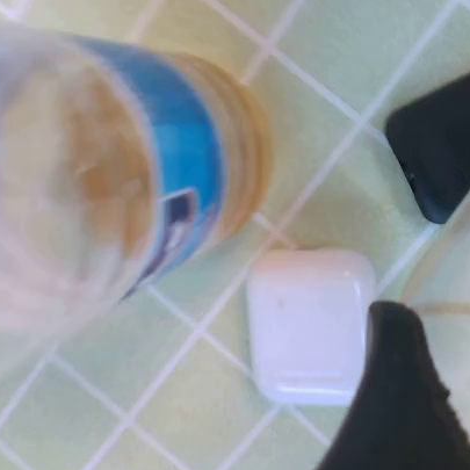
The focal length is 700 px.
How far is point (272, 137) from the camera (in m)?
0.237
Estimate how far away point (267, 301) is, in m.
0.229
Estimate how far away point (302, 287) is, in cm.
22.4
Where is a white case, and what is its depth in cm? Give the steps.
Pixel: (310, 325)
Edges: (307, 404), (311, 250)
Span in pixels = √((311 - 307)² + (404 - 250)²) = 154 px
True span ≈ 5.2 cm
Distance from the camera = focal length × true span / span in pixels = 700 × 5.2 / 154 = 23.6 cm
